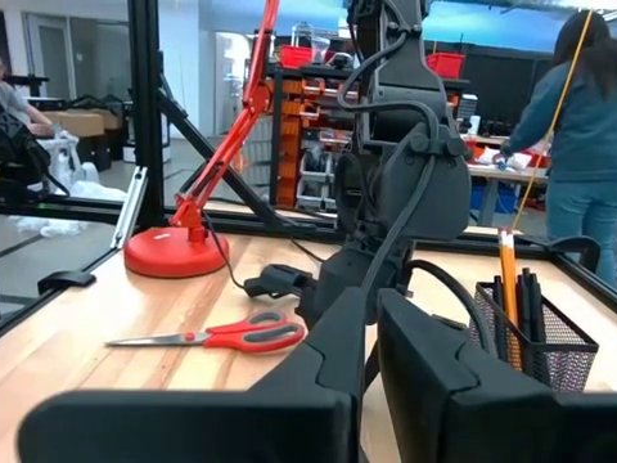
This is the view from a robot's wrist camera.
Work out how far the spot at pixel [312, 58] is from the person near [589, 116]. [millimeters]

1482mm

Say the depth of the person near [589, 116]. [millimeters]

1488mm

What's the depth to the spot at pixel [370, 394]? [millimeters]

373mm

What is the Euclidean distance between the spot at pixel [589, 197] and the spot at pixel [544, 378]? [millimeters]

1609mm

For this image, is the camera closer to the spot at pixel [205, 365] or not, when compared with the spot at pixel [312, 58]? Write 1 for yes and 0 for no.

1

Am I right that the spot at pixel [544, 378] is closer to the camera than the spot at pixel [295, 122], or not? Write 1 for yes and 0 for no.

1

